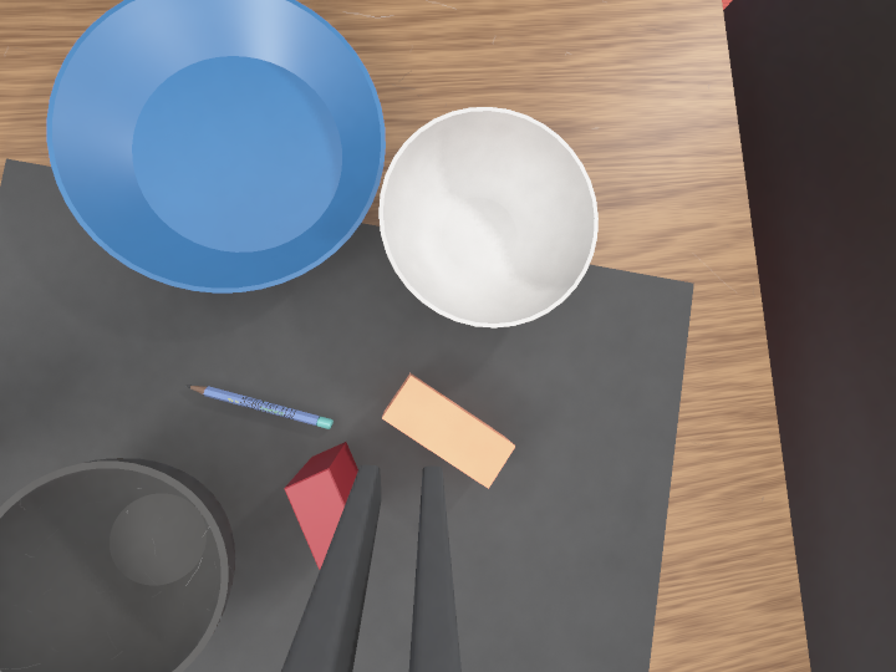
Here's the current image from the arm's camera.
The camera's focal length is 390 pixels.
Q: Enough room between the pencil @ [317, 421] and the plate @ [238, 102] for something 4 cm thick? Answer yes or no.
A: yes
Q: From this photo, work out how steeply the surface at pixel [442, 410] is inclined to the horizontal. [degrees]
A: approximately 0 degrees
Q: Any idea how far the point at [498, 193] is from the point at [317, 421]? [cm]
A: approximately 24 cm
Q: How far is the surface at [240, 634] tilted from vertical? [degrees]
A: approximately 90 degrees
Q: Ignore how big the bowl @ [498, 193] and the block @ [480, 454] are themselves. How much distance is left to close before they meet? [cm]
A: approximately 5 cm
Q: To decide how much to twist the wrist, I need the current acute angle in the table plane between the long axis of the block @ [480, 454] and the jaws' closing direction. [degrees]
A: approximately 33 degrees
